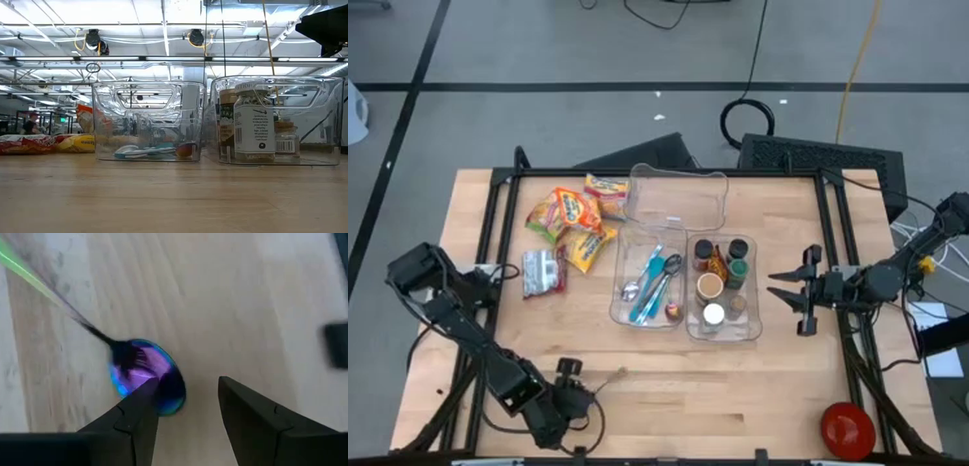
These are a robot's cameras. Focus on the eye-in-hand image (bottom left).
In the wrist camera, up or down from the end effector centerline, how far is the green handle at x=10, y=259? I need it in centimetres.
up: 5.9

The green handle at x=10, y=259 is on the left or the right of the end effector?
left

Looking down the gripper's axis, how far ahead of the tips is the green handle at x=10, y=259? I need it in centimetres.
3.5

